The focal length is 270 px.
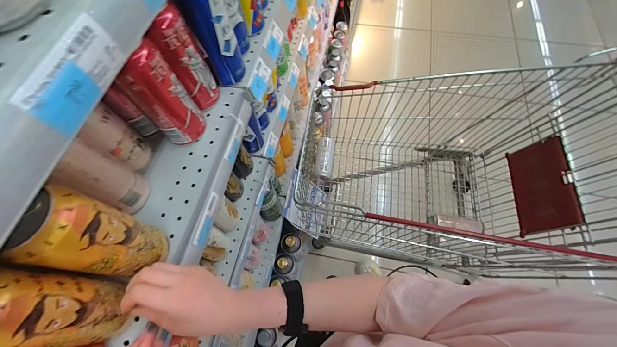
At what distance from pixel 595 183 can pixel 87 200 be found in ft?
3.316

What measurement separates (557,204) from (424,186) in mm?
371

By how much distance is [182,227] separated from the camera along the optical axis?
14.55 inches

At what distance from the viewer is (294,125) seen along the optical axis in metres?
0.992

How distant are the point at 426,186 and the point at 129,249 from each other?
0.959 metres

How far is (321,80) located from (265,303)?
3.943 feet

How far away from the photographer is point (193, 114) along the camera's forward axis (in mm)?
391

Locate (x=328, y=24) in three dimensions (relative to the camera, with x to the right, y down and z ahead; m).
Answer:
(0.092, -0.697, 1.262)

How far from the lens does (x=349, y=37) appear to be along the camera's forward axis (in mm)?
1768

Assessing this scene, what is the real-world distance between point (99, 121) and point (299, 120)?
760 mm

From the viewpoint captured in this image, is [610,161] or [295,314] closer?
[295,314]

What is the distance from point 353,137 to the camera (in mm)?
1022

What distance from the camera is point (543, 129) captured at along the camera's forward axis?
763mm

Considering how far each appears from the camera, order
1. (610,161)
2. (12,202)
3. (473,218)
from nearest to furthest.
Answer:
(12,202)
(610,161)
(473,218)

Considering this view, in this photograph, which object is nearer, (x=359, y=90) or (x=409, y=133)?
(x=359, y=90)

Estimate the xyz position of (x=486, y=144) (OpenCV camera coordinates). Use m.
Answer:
(0.644, -0.105, 0.976)

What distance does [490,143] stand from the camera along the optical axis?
38.06 inches

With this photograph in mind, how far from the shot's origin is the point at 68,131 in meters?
0.183

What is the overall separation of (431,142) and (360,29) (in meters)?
1.587

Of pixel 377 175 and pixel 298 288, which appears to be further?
pixel 377 175

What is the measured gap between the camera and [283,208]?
935 mm

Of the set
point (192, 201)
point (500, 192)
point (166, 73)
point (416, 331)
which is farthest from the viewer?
point (500, 192)

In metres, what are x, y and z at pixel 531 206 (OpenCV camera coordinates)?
(0.652, 0.097, 0.788)
